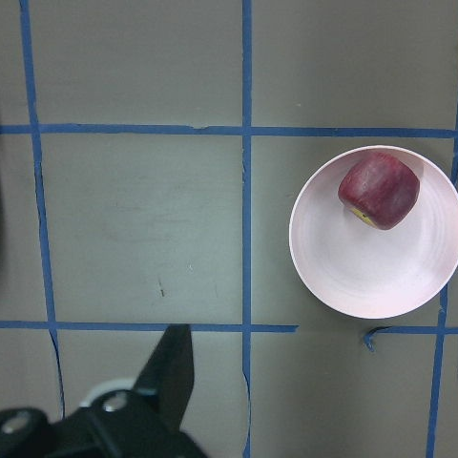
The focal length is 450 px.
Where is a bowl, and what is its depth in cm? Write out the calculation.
Position in the image: (368, 272)
Endpoints: (377, 145), (377, 318)
Apparent size = 318 - 145 = 173 px
Actual size ≈ 19.6 cm
Distance = focal length × actual size / apparent size = 450 × 19.6 / 173 = 51.0 cm
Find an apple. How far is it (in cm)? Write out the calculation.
Position in the image: (379, 188)
Endpoints: (353, 167), (408, 213)
Apparent size = √((408 - 353)² + (213 - 167)²) = 72 px
Actual size ≈ 7.2 cm
Distance = focal length × actual size / apparent size = 450 × 7.2 / 72 = 45.0 cm
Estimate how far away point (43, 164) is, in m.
0.503
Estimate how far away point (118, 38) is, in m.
0.477
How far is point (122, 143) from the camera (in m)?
0.499
